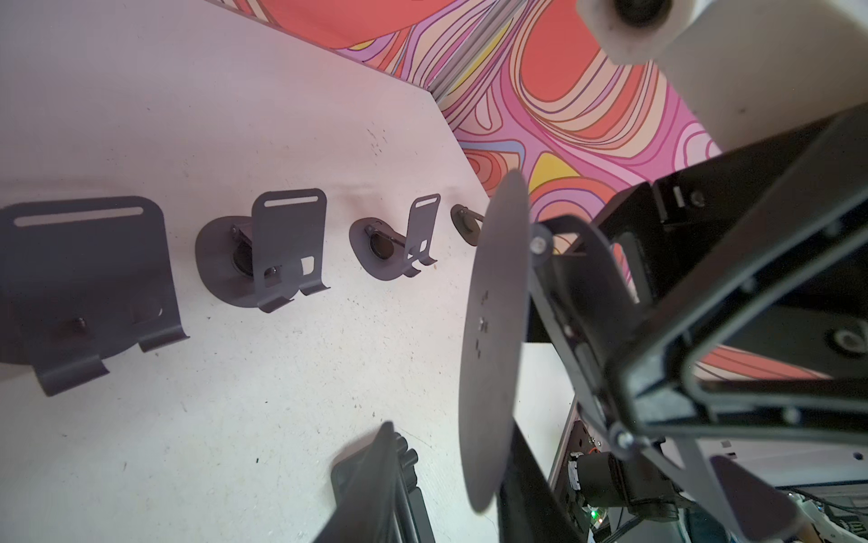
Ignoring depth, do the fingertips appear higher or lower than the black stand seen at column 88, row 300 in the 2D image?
The fingertips are lower in the 2D image.
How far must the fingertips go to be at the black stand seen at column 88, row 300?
188mm, roughly.
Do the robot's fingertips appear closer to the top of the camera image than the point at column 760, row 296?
No.
